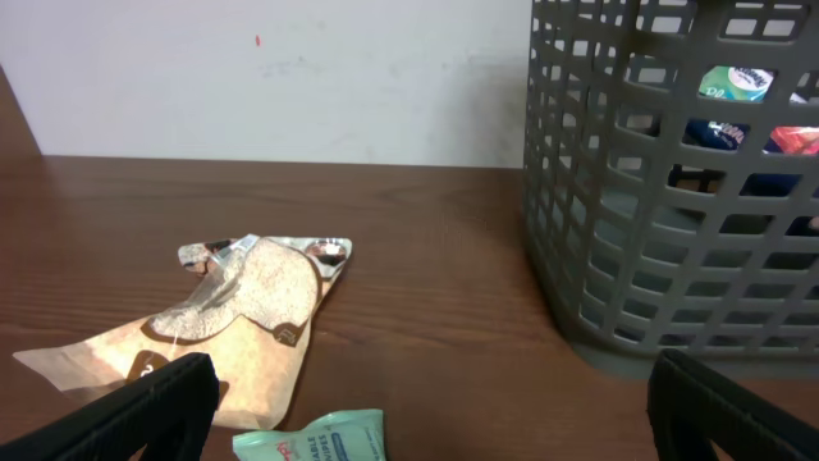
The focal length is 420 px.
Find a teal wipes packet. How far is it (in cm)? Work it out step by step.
Pixel: (342, 437)
Edge pixels: (236, 435), (381, 435)
Span in pixels = 381 - 236 = 145 px
Physical span ≈ 8.2 cm
Distance from the camera = focal length · physical span / span in pixels = 420 · 8.2 / 145 = 23.8 cm
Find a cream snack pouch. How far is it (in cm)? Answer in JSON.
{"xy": [239, 322], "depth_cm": 30.9}
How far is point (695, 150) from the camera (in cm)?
18.8
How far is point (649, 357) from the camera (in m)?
0.276
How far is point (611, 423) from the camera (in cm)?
27.0
